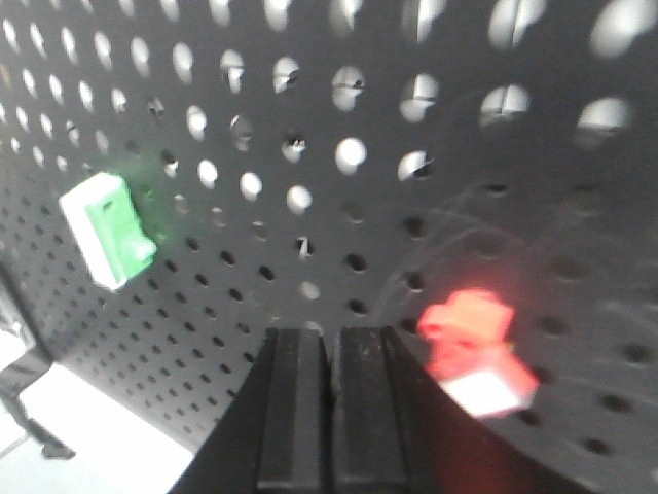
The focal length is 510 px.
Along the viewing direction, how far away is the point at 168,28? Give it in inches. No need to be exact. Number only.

5

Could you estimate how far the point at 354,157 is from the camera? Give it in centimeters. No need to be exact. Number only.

13

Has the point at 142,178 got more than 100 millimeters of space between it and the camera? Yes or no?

yes

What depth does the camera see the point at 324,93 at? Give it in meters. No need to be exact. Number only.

0.12

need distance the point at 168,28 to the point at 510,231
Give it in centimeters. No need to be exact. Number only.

10

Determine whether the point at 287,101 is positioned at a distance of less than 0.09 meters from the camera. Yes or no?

no

